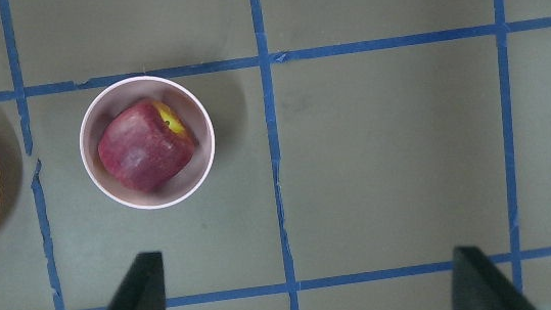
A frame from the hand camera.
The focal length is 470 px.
Input: Robot hand: nearer to the apple or to the bowl seen at [123, 93]? Tell me briefly.
Output: Nearer: the apple
